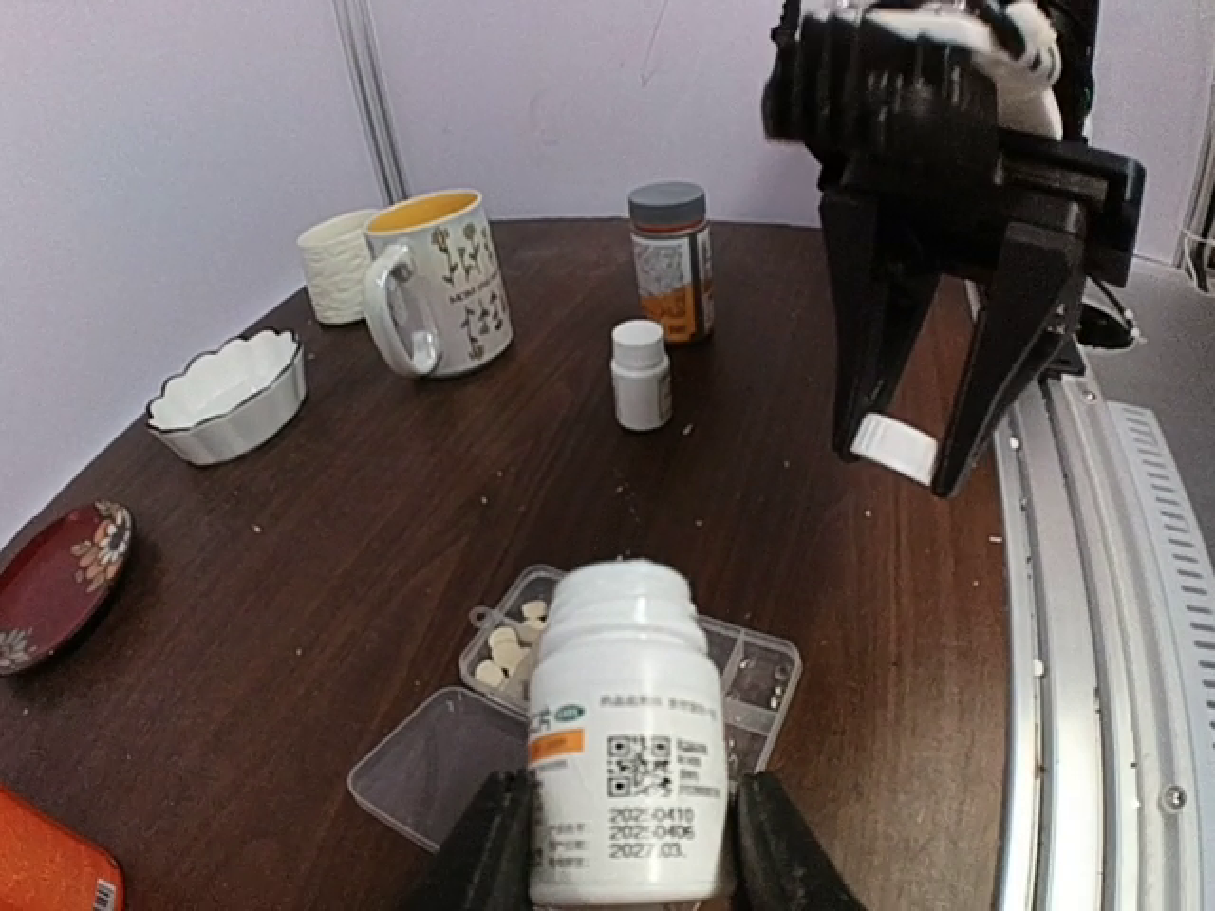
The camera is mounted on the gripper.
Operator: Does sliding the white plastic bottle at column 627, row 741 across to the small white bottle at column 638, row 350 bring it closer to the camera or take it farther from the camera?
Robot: farther
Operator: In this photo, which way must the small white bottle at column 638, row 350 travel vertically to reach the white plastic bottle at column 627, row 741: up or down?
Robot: down
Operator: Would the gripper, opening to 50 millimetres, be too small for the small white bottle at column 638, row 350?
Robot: no
